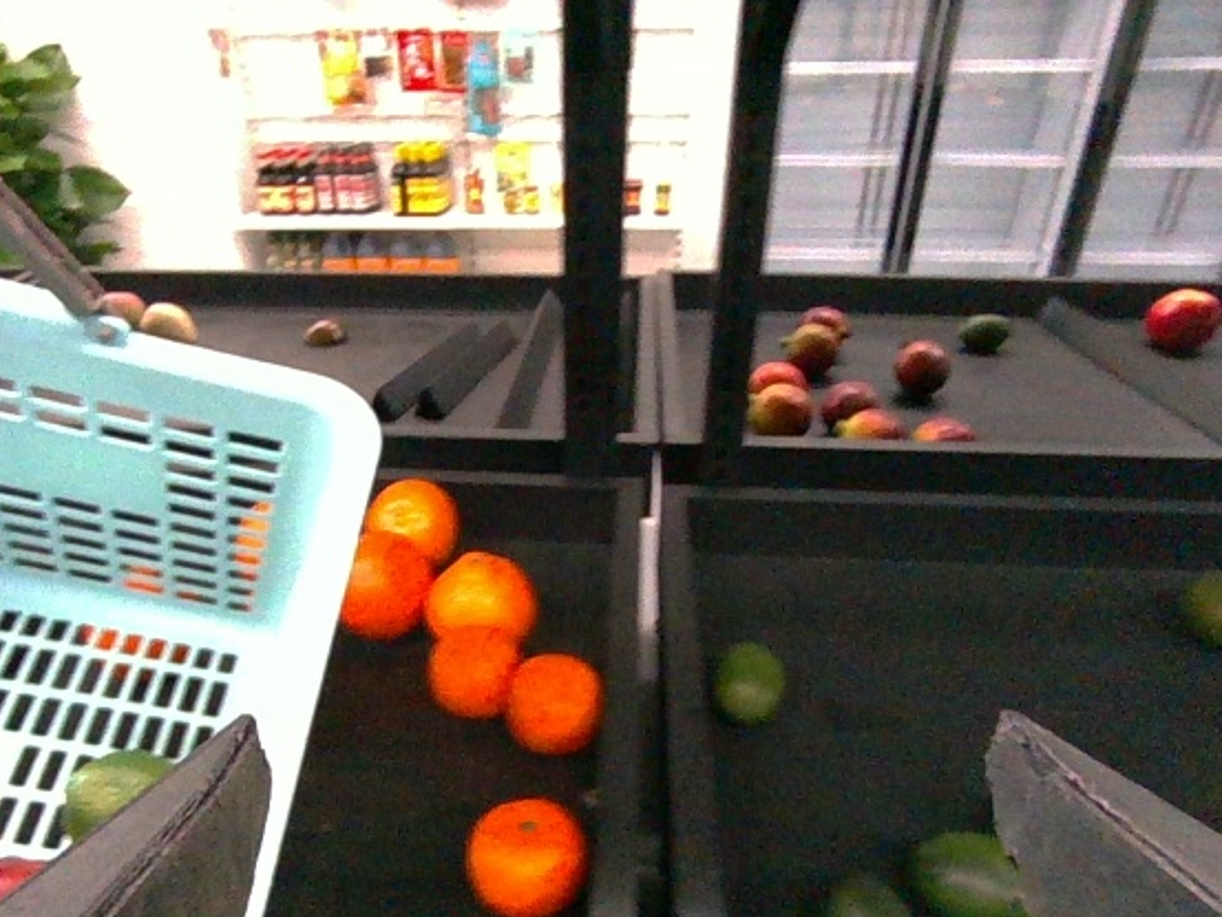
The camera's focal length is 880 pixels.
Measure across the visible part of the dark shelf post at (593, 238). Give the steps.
Actual span ≈ 5.0 cm
Edge pixels: (564, 238), (622, 238)
Span in the image = 622 - 564 = 58 px
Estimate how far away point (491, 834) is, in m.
0.544
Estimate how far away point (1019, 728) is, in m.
0.093
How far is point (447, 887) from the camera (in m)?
0.563
